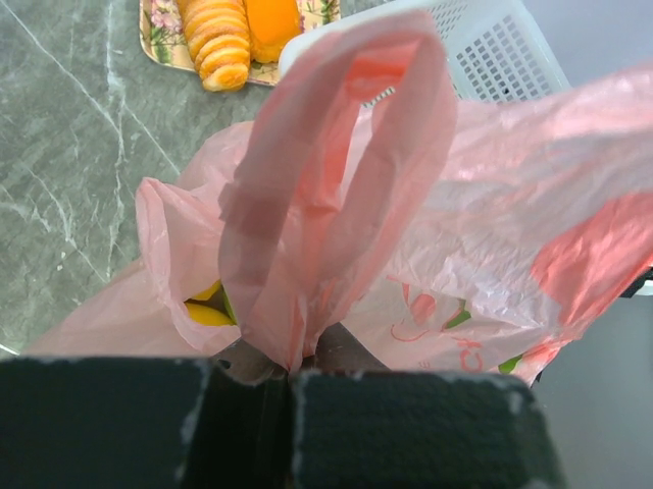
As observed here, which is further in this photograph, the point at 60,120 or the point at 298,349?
the point at 60,120

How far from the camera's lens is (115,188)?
1.146ft

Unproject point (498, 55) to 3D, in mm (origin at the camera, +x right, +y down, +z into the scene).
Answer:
(220, -244, 503)

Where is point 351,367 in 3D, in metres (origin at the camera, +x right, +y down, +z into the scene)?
(0.005, 0.023, 0.075)

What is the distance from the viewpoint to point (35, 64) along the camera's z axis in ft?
1.12

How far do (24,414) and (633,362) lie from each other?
77.3 cm

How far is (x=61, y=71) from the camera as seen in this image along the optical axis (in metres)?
0.35

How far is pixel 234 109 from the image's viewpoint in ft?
1.34

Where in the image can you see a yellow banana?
(205, 311)

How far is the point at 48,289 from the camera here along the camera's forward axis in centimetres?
31.6

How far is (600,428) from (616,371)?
0.300ft

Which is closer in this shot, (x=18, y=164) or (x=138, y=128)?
(x=18, y=164)

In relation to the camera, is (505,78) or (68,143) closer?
(68,143)

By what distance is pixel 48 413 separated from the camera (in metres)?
0.03

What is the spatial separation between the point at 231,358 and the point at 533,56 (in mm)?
549

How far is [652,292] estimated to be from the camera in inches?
15.51

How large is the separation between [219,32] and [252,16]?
0.196ft

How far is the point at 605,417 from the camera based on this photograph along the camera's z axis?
0.56 meters
